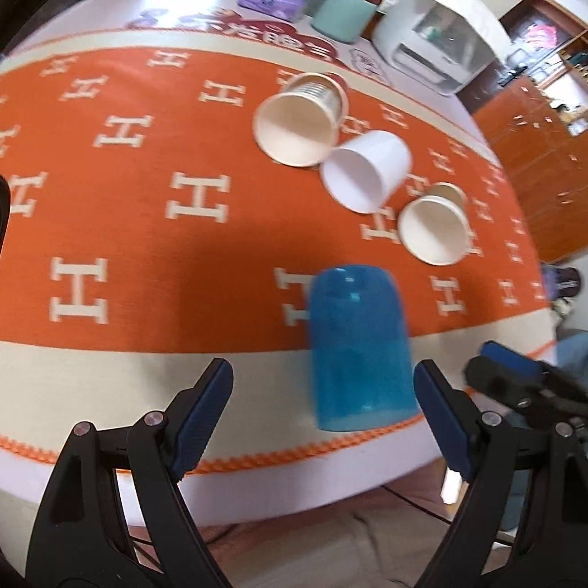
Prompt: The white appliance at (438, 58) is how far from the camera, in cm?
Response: Depth: 44.0 centimeters.

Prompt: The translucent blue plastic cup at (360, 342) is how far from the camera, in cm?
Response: Depth: 16.0 centimeters.

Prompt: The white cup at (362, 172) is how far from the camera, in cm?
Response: Depth: 22.4 centimeters.

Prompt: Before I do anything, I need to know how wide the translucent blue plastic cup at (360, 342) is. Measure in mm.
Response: Approximately 63 millimeters.

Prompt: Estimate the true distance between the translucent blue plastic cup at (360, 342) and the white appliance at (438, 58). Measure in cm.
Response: Best guess: 66.7 centimeters.

